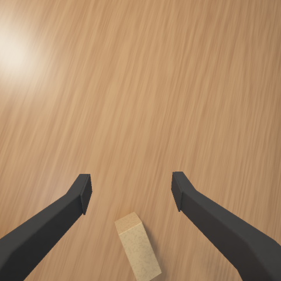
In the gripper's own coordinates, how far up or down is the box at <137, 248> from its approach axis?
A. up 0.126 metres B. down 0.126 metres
B

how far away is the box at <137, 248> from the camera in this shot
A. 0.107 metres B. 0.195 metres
B

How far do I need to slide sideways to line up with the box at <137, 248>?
right 0.005 metres

